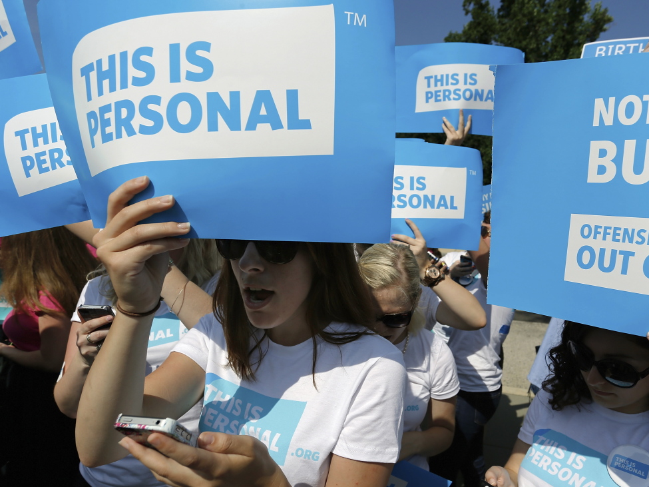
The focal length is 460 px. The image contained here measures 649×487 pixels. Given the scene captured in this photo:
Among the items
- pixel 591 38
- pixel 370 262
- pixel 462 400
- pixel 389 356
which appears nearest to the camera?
pixel 389 356

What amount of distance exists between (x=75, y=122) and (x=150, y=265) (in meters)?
0.45

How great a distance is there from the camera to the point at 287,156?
115cm

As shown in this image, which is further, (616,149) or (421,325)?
(421,325)

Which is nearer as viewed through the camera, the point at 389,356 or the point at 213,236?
the point at 213,236

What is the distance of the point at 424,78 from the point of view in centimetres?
370

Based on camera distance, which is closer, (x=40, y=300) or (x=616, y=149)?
(x=616, y=149)

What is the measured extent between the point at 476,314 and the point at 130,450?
7.20 feet

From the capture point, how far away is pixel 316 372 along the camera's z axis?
4.72ft

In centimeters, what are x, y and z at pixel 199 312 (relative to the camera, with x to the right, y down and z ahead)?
(-53, 29, 194)

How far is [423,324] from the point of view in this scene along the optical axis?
2.46m

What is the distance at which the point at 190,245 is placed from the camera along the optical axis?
229 cm

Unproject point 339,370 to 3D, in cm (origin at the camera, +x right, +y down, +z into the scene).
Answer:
(5, 39, 142)

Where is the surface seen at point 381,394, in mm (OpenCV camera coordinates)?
(171, 455, 1378)

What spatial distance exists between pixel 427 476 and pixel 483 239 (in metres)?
2.19

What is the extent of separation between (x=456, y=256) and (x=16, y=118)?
3493mm

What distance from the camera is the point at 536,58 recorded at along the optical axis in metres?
14.7

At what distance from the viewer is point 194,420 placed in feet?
6.21

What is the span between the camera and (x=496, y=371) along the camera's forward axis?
3329 mm

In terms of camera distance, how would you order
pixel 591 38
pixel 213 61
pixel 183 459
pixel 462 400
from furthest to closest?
pixel 591 38, pixel 462 400, pixel 213 61, pixel 183 459

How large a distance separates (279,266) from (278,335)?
292 mm

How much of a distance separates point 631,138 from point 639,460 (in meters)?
1.03

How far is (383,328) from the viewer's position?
2.14 metres
